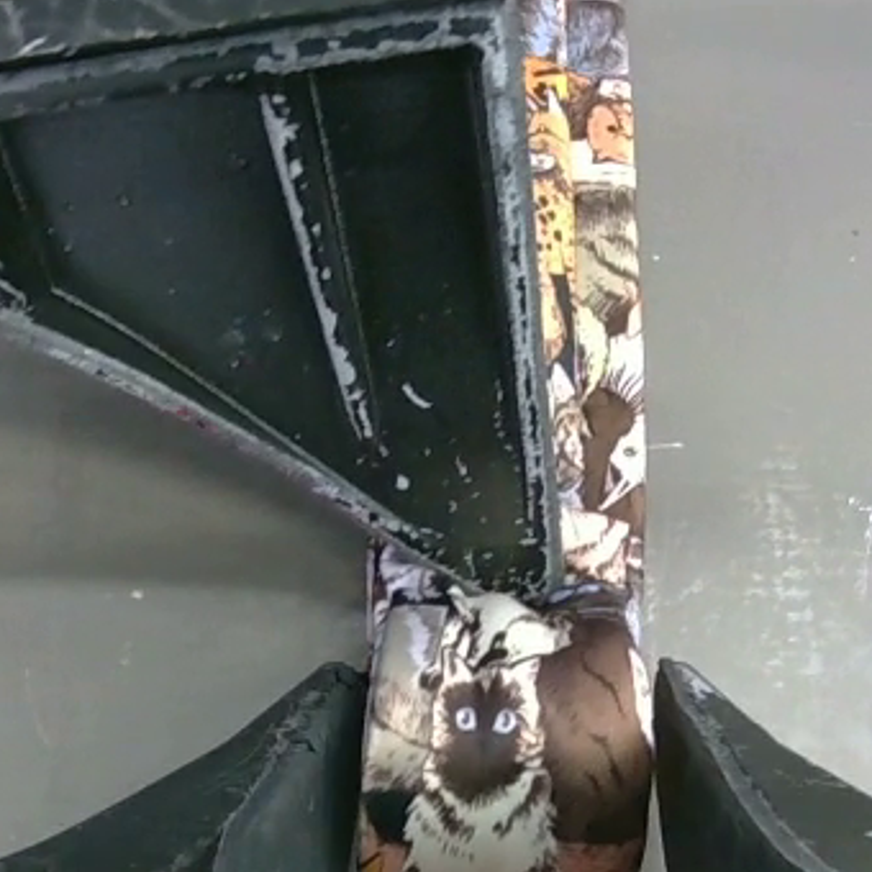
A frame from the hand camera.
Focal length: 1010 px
Q1. How far left or right of the fingertips is the fabric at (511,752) in millimetres? No need to be exact.
A1. right: 1

